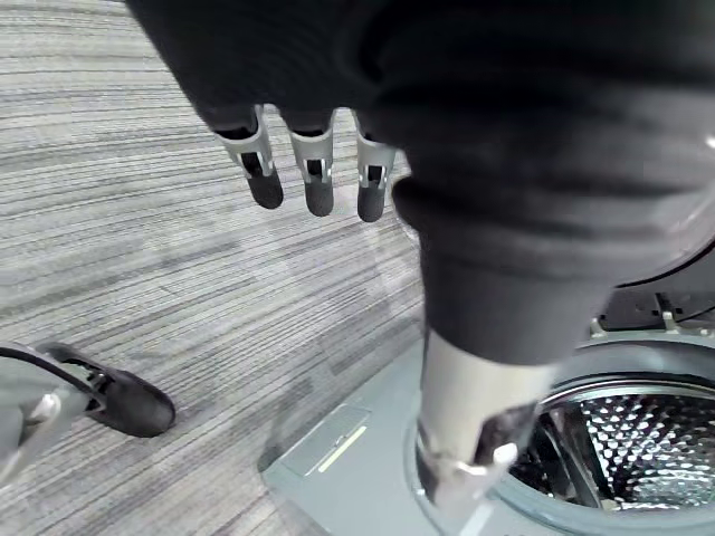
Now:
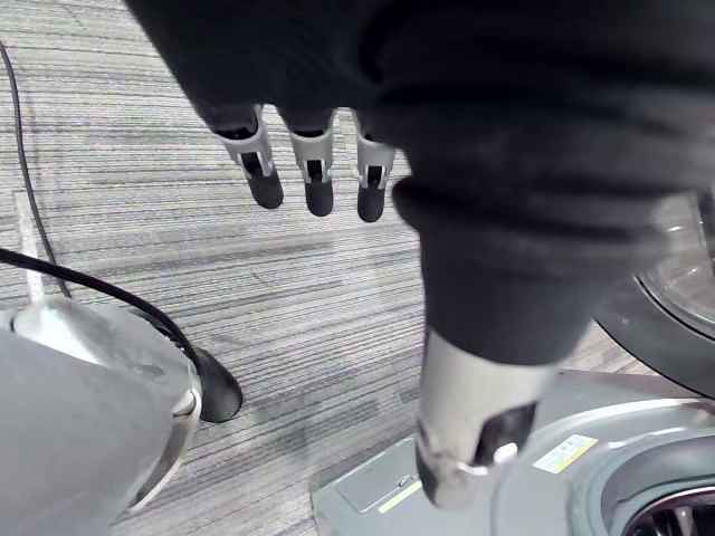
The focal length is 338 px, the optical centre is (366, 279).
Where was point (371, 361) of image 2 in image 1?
[298, 345]
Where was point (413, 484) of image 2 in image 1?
[346, 441]
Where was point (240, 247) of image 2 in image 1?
[141, 262]
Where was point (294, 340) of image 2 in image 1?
[217, 342]
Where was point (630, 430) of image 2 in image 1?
hidden
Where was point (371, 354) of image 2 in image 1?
[297, 339]
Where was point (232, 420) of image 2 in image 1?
[170, 429]
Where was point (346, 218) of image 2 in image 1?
[250, 215]
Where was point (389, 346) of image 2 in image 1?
[313, 328]
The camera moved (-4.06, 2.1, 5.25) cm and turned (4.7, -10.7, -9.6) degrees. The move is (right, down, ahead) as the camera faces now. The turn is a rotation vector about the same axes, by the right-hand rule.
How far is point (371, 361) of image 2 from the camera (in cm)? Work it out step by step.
Match in image 1: (298, 345)
Lens distortion: small
Without the rotation = (298, 345) rotated by (-4.7, 10.7, 9.6) degrees = (349, 365)
Parallax in x = 349 - 371 = -22 px
Pixels from centre = 349 - 366 = -17 px
Depth = (focal length × move right - pixels from centre × move ahead) / parallax = (338 × (-4.06) - (-17) × 5.25) / (-22) = (-1372.28 - (-89.25)) / (-22) = -1283.03 / (-22) = 58.3 cm
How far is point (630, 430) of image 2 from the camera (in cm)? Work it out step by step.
Match in image 1: hidden, so can't triangulate
Depth by eye ≈ 44.1 cm
